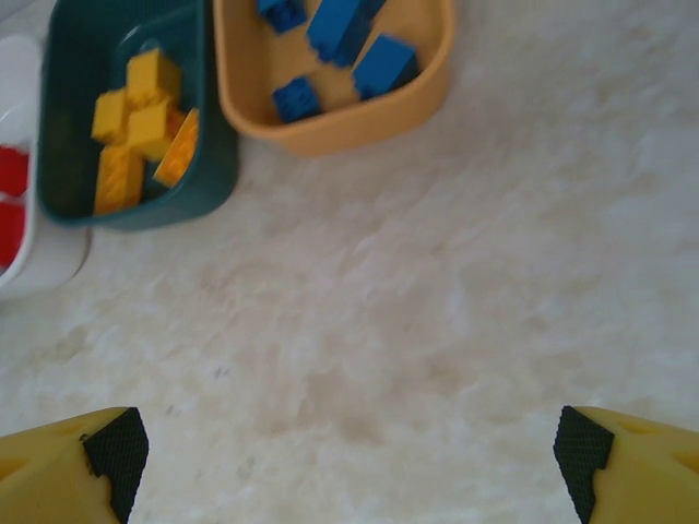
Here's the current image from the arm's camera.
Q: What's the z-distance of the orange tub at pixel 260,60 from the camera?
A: That's 363 millimeters.
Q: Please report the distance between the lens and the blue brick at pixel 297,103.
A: 330 millimeters.
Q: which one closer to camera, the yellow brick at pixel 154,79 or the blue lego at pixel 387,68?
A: Going with the blue lego.
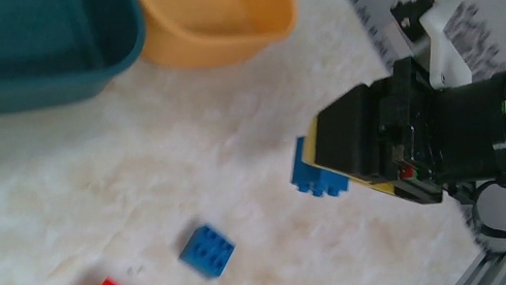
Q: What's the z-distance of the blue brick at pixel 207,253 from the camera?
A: That's 314 millimeters.
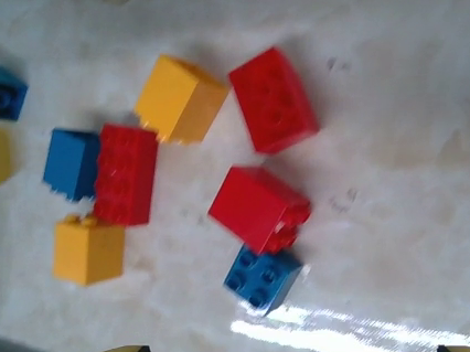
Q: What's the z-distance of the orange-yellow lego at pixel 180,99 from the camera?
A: That's 240 millimeters.
